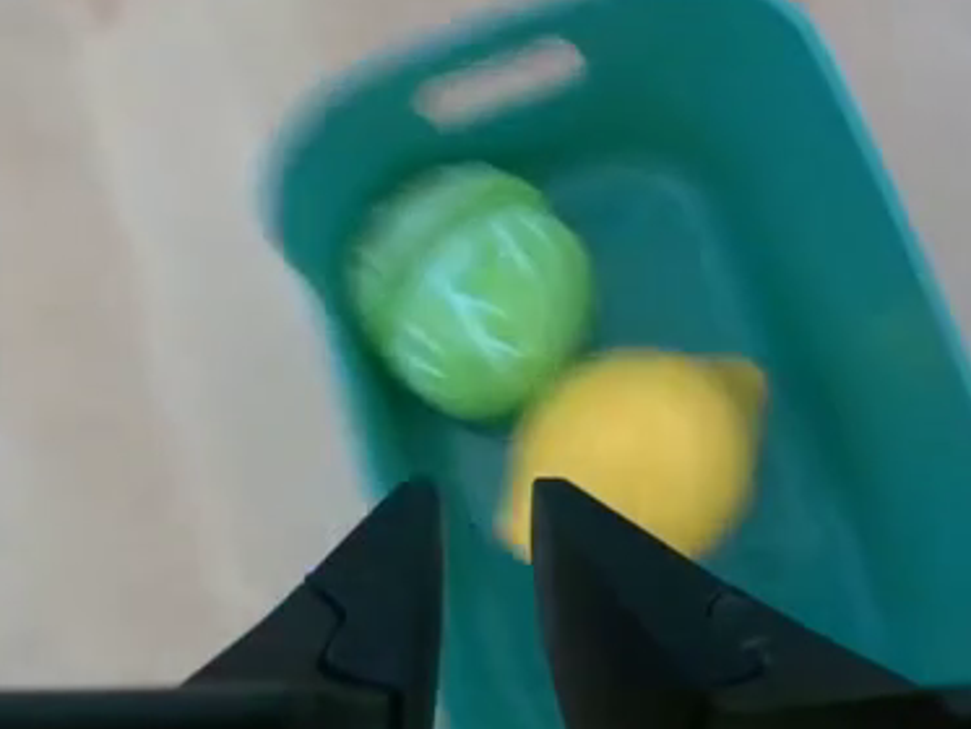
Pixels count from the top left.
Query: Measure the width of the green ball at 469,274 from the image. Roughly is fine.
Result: About 2 inches
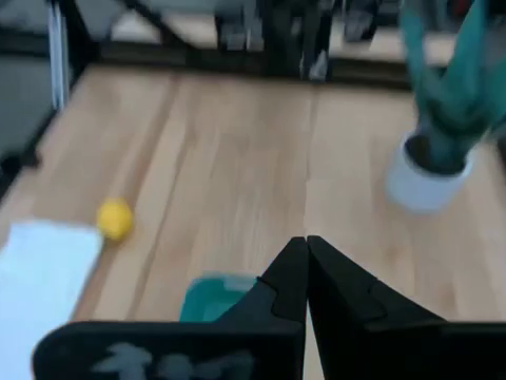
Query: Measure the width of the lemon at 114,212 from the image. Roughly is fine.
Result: About 2 inches
